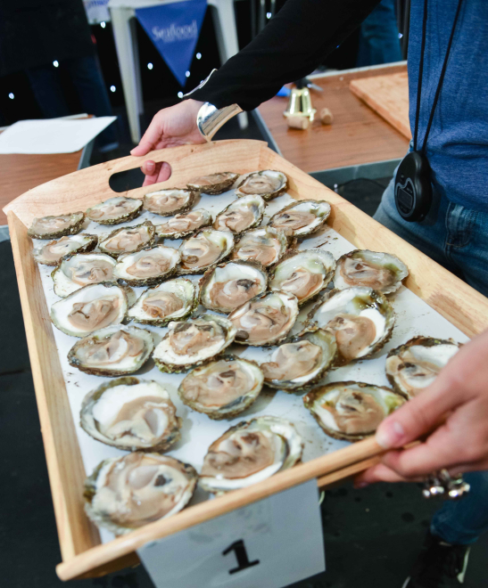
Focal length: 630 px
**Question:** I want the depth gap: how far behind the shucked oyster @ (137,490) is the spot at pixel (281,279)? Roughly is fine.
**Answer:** 20cm

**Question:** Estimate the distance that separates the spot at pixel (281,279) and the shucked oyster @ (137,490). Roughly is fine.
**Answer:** 28cm

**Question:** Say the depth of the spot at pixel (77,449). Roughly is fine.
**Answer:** 47cm

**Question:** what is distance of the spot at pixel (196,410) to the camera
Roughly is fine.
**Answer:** 48cm

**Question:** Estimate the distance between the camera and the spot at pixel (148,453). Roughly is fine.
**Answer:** 45cm

